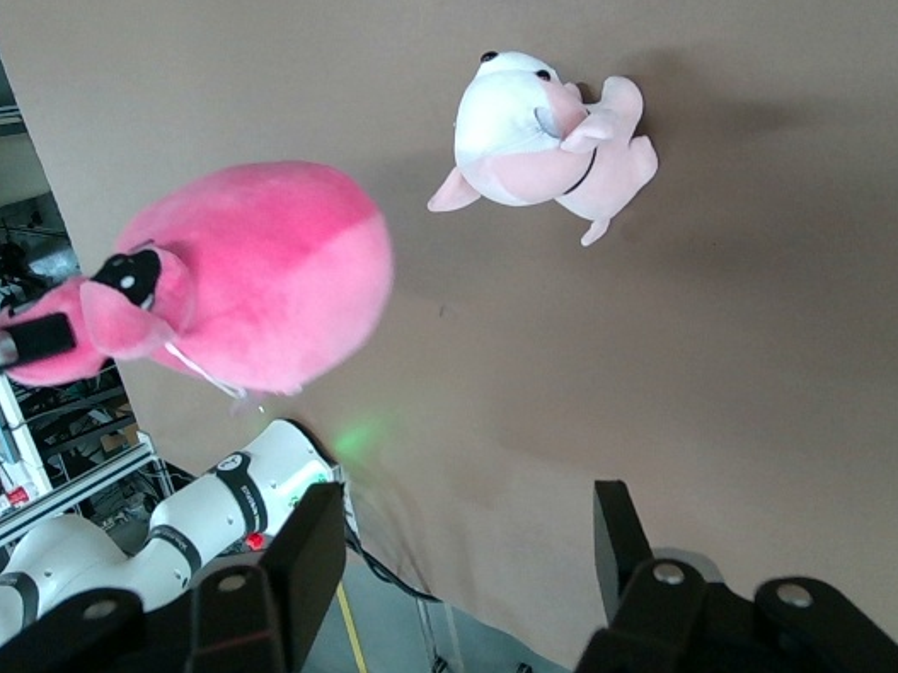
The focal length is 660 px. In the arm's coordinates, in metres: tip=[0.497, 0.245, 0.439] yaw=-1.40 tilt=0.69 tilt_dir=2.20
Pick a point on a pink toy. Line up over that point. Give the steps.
Pink toy: at (530, 145)
Going straight down, the gripper lands at: (837, 160)
Error right in the image ≈ -0.172 m
Error up in the image ≈ 0.020 m
Image right, in the arm's axes = (cos(yaw), sin(yaw)) = (cos(-1.40), sin(-1.40)) = (0.170, -0.985)
Image up, in the arm's axes = (-sin(yaw), cos(yaw)) = (0.985, 0.170)
Move = error right × image right + error up × image up = -0.172 × (0.170, -0.985) + 0.020 × (0.985, 0.170) = (-0.010, 0.173) m
Target = tip + move = (0.497, 0.245) + (-0.010, 0.173) = (0.487, 0.418) m
Distance to move = √((-0.010)² + 0.173²) = 0.173 m
Lined up already (within 0.02 m)? 0.173 ≥ 0.02, so no
